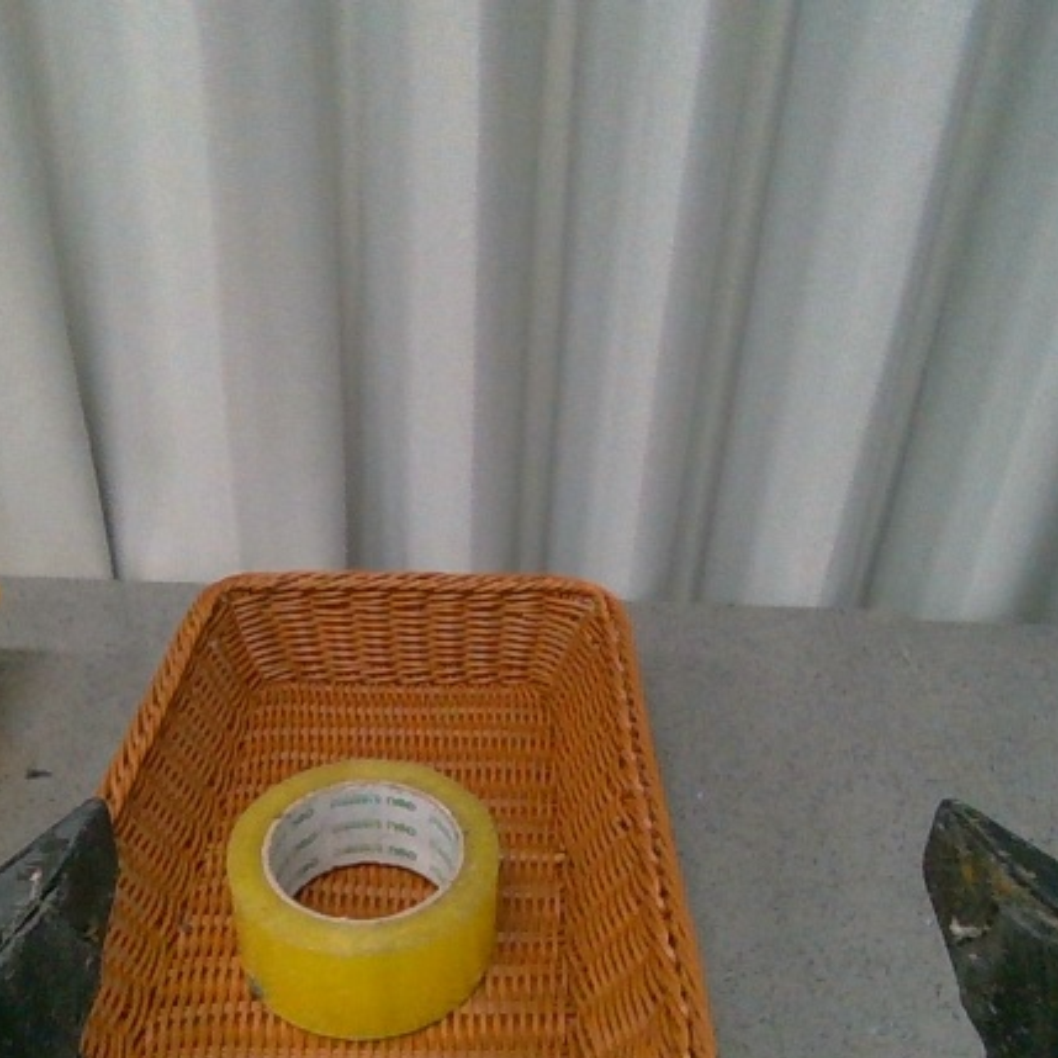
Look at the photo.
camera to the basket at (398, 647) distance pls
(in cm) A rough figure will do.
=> Approx. 59 cm
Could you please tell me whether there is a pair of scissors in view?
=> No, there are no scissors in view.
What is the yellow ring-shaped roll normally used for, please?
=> Sealing boxes and packages
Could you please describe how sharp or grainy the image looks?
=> The image is fairly clear overall but slightly soft and grainy.
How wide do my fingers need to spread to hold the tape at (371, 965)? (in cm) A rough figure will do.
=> Approx. 10 cm
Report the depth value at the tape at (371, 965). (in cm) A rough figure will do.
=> Approx. 36 cm
